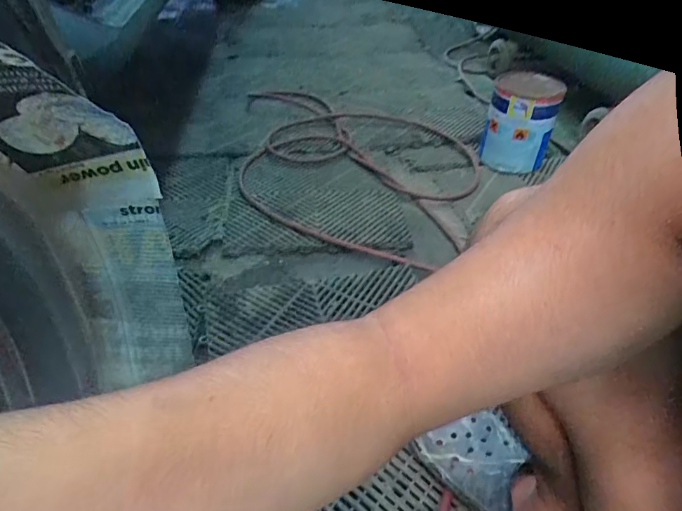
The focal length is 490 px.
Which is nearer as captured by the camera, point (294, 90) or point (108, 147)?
point (108, 147)

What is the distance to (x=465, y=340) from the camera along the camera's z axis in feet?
0.82

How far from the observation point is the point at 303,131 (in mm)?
1277

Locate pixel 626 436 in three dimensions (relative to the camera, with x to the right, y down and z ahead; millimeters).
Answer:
(190, 121, 326)

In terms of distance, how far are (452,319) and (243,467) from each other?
0.414ft

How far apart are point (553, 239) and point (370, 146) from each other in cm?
103.2

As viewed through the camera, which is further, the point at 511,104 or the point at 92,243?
the point at 511,104

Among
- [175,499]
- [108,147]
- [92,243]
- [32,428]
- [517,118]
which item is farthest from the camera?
[517,118]

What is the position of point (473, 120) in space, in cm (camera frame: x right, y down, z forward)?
(34.7, -35.3, 128.0)

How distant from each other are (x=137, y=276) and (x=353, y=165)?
86.5cm

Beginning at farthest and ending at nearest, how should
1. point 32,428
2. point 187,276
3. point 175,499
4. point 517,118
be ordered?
point 517,118, point 187,276, point 175,499, point 32,428

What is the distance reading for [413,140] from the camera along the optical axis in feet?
4.12

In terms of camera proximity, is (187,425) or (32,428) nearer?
(32,428)

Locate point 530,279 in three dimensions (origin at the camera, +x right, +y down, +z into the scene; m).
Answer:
(0.093, 0.012, 0.242)

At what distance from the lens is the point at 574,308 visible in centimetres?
23.5

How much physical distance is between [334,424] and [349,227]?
2.678 feet

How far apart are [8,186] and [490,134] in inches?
39.78

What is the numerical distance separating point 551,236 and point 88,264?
0.991 feet

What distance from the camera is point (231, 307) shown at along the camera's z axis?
853 mm

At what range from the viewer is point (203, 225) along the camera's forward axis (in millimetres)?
1035

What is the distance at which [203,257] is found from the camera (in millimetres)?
958

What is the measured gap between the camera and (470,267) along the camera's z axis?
26.6 centimetres

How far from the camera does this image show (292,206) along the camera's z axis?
1076mm
